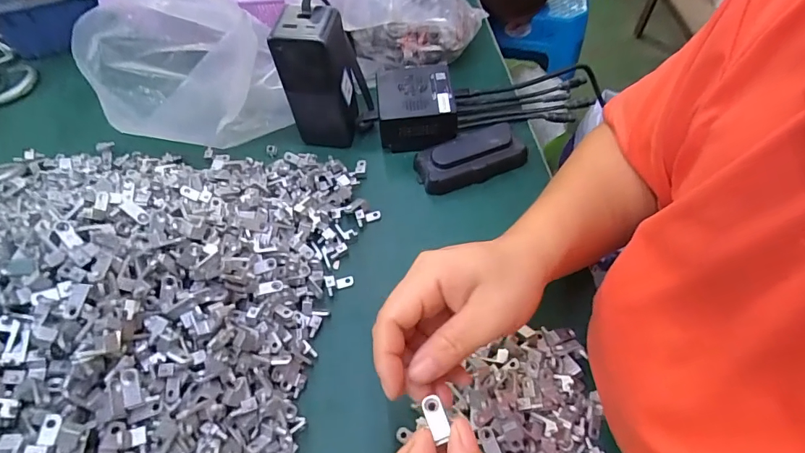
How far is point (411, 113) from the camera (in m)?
0.424
